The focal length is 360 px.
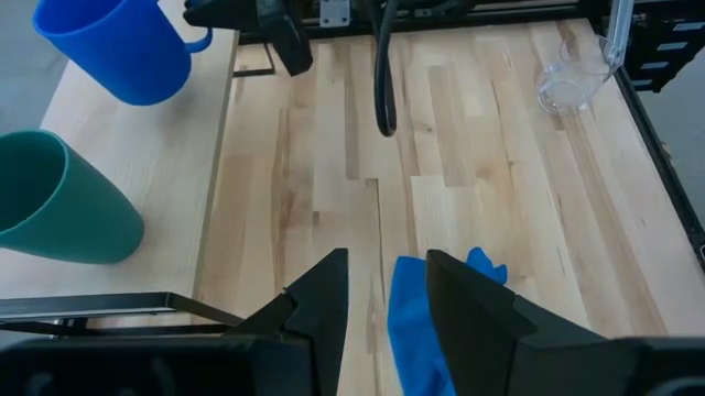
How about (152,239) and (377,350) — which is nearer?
(152,239)

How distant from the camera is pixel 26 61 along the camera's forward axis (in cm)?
184.8

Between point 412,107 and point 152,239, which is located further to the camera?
point 412,107

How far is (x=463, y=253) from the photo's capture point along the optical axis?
43.1 centimetres

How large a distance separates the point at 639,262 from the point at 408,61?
41.8 centimetres

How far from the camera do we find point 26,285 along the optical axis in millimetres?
290

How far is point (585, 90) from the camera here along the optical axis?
520mm

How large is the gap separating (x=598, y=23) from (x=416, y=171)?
0.409 meters

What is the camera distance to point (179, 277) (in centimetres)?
28.5

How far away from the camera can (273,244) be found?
0.452m

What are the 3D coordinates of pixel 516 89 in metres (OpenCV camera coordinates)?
(0.241, -0.169, 0.534)

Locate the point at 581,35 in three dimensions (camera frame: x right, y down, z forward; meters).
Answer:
(0.364, -0.269, 0.571)

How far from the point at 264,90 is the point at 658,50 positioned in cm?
69.4

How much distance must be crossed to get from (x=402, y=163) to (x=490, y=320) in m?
0.433

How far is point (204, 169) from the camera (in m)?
0.328

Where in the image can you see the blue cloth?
(424,319)

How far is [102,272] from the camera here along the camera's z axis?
0.953 feet
